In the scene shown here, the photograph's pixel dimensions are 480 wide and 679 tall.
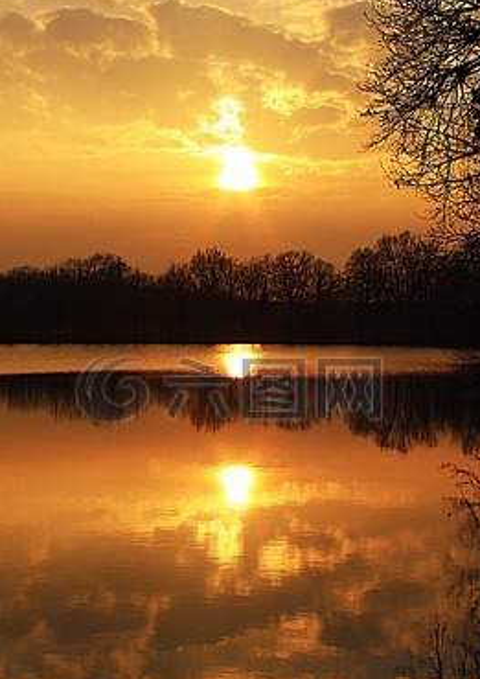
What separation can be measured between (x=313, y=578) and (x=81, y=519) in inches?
185

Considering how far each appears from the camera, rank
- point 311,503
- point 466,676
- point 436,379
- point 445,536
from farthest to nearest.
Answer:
point 436,379, point 311,503, point 445,536, point 466,676

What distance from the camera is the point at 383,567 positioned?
13.7 meters

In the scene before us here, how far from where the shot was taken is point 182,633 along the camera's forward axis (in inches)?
416

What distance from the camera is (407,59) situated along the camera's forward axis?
12.6 meters

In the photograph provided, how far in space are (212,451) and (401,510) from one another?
8632 mm

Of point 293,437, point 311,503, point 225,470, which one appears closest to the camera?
point 311,503

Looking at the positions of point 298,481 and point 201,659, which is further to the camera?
point 298,481

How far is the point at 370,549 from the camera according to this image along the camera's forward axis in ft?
48.6

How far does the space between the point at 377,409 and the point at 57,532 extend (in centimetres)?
2499

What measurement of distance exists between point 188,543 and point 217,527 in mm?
1241

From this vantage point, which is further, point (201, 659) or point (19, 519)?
point (19, 519)

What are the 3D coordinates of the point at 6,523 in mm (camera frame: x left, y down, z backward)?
(3162, 2492, -16389)

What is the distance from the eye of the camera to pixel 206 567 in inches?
536

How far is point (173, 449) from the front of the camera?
2634 centimetres

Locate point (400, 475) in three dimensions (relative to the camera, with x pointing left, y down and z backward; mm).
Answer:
(-2917, 2486, -22159)

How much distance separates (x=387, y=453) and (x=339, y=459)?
1742 mm

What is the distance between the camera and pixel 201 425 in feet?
108

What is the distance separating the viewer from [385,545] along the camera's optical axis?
1509 cm

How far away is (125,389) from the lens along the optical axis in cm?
5111

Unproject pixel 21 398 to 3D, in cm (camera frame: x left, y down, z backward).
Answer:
(750, 203, -4165)

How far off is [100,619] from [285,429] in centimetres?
2097

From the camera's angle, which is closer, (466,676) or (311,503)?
(466,676)
